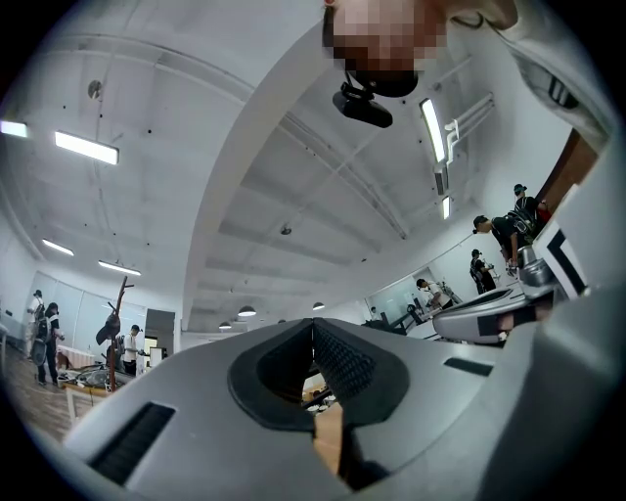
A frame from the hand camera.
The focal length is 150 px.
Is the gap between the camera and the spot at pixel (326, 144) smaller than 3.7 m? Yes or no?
yes
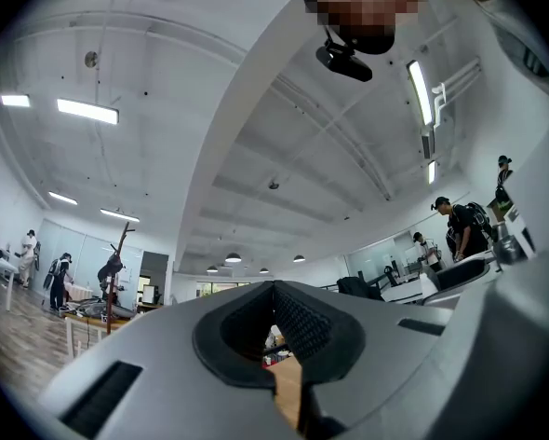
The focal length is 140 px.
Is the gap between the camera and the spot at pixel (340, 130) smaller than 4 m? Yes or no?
yes
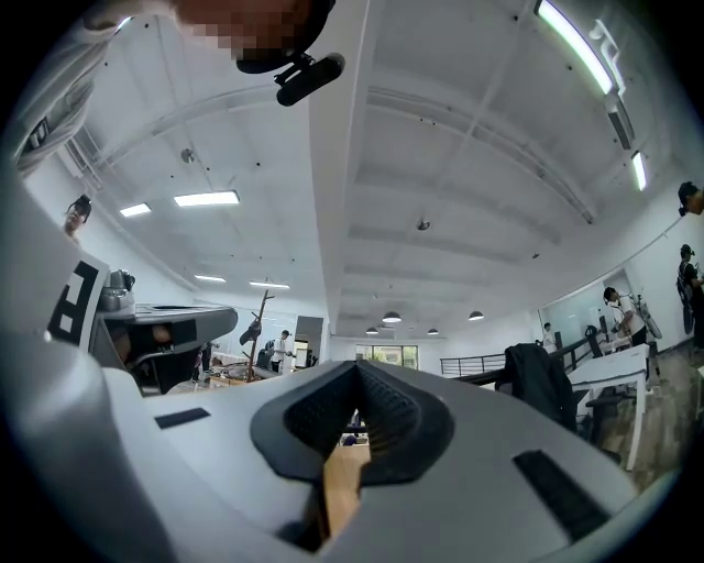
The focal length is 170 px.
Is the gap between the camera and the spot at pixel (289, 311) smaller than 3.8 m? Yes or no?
no
